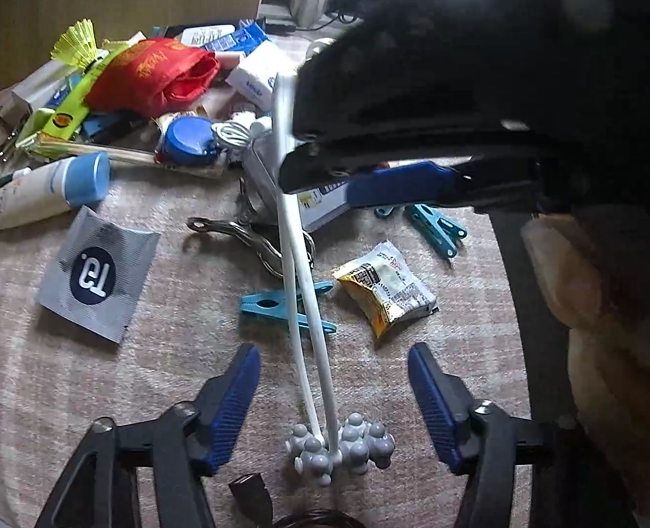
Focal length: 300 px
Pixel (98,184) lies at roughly 6.5 in from the camera.
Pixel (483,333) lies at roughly 7.7 in from the camera.
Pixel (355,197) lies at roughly 5.8 in from the camera.
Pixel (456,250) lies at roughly 8.3 in from the camera.
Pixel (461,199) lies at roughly 4.5 in from the camera.
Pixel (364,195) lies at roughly 5.6 in from the camera.
